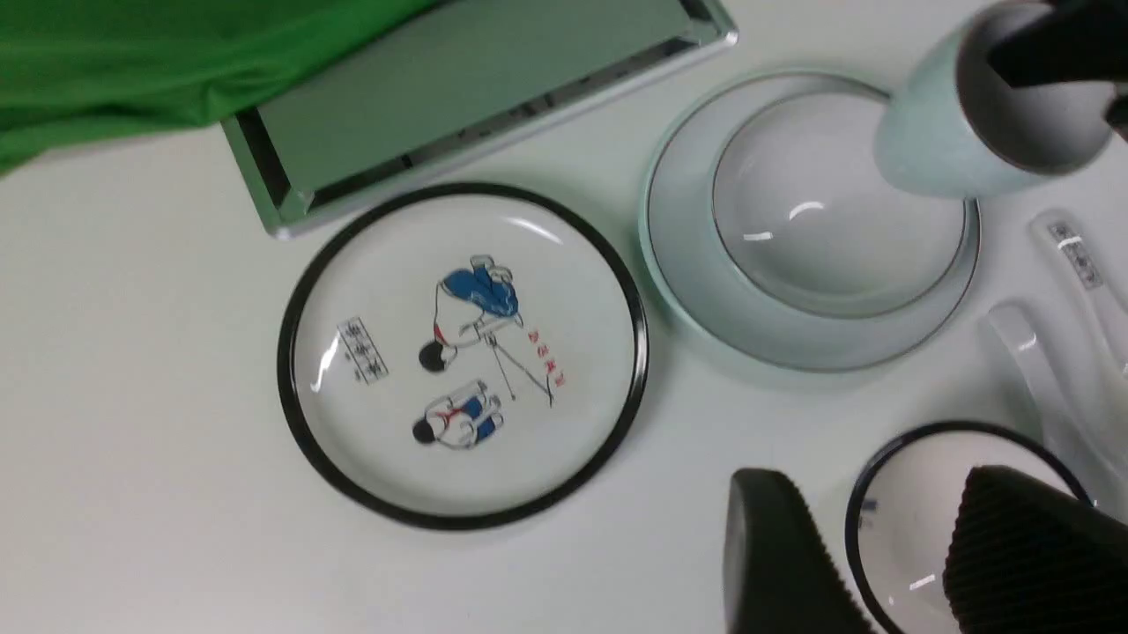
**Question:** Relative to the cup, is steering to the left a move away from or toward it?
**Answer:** Away from

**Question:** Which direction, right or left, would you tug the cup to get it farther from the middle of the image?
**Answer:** Right

